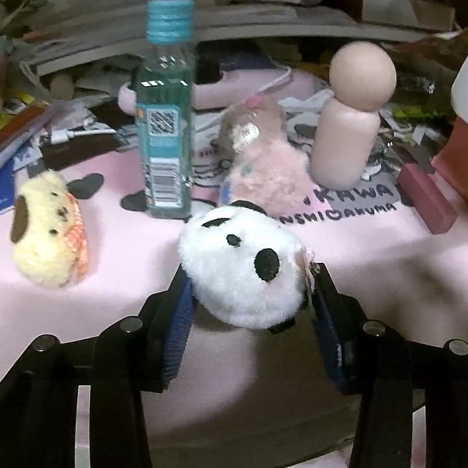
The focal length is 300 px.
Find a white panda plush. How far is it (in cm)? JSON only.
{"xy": [244, 264], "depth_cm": 10.4}
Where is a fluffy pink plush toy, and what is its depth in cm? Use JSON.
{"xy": [268, 172], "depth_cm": 14.7}
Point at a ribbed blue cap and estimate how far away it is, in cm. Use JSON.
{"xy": [171, 18], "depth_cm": 10.9}
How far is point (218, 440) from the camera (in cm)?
8.5
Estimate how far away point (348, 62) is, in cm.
15.3
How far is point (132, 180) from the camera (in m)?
0.189
